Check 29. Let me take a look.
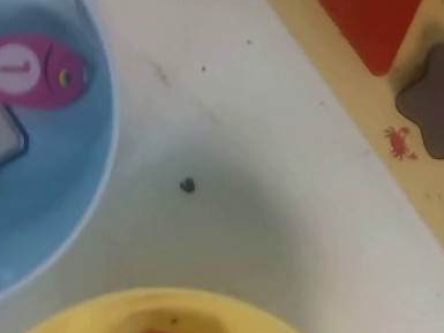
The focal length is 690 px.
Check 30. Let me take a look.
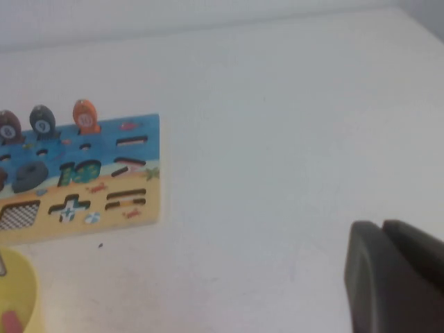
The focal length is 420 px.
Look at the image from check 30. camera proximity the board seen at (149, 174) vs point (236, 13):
The board seen at (149, 174)
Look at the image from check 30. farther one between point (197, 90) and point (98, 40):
Point (98, 40)
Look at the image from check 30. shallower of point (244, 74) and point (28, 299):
Point (28, 299)
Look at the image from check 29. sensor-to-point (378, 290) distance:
0.232m
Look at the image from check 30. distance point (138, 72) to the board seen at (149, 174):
0.260m
